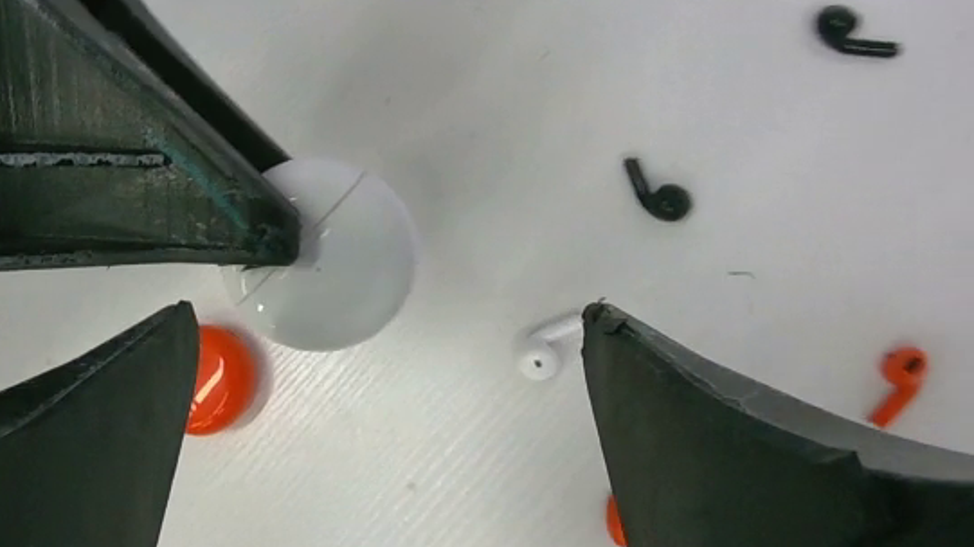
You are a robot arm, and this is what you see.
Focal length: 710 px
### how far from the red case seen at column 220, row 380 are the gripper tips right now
Roughly 181 millimetres

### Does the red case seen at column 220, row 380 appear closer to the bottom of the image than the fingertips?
Yes

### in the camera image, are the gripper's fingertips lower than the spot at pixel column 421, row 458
No

